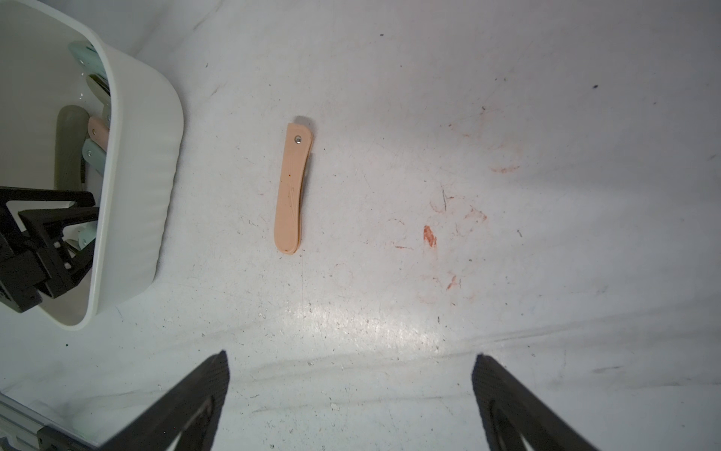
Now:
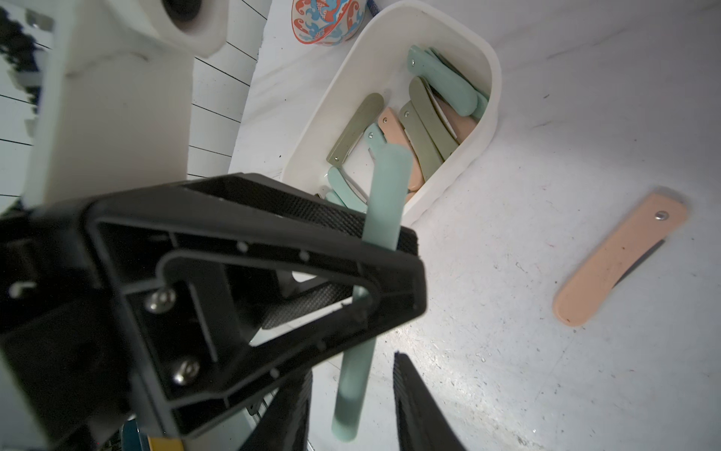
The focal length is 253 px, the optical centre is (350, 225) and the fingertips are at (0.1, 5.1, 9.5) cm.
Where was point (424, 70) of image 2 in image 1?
[91, 67]
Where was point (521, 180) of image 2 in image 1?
[222, 147]
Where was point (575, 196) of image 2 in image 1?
[257, 146]
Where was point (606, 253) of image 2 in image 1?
[283, 184]
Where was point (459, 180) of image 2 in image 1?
[181, 166]
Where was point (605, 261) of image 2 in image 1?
[285, 191]
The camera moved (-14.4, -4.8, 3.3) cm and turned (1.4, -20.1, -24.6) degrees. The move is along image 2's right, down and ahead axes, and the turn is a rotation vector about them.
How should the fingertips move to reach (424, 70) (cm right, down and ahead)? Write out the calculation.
Match in image 1: (91, 67)
Lens distortion: small
Without the rotation = (91, 67) rotated by (-1.4, 20.1, 24.6) degrees = (292, 47)
Disparity in x = 292 − 424 = -132 px
Pixels from centre = 292 − 350 = -58 px
Depth = (focal length × move right − pixels from centre × move ahead) ÷ disparity = (253 × (-14.4) − (-58) × 3.3) ÷ (-132) = (-3643.2 − (-191.4)) ÷ (-132) = -3451.8 ÷ (-132) = 26.2 cm
Right of the camera ≈ 7.7 cm
Down from the camera ≈ -15.1 cm
From the fingertips = (right, down, depth) − fingertips = (7.7, -15.1, 26.2) − (0.1, 5.1, 9.5) = (7.6, -20.2, 16.7) cm
Would closing now pinch that exact spot? no
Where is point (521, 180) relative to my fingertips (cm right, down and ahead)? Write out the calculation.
Match in image 1: (222, 147)
Lens distortion: small
Without the rotation = (222, 147) rotated by (-1.4, 20.1, 24.6) degrees = (356, 135)
Disparity in x = 356 − 521 = -165 px
Pixels from centre = 356 − 350 = 6 px
Depth = (focal length × move right − pixels from centre × move ahead) ÷ disparity = (253 × (-14.4) − 6 × 3.3) ÷ (-165) = (-3643.2 − 19.8) ÷ (-165) = -3663 ÷ (-165) = 22.2 cm
Right of the camera ≈ 15.1 cm
Down from the camera ≈ -3.7 cm
From the fingertips = (right, down, depth) − fingertips = (15.1, -3.7, 22.2) − (0.1, 5.1, 9.5) = (15.0, -8.8, 12.7) cm
Would closing now pinch that exact spot? no
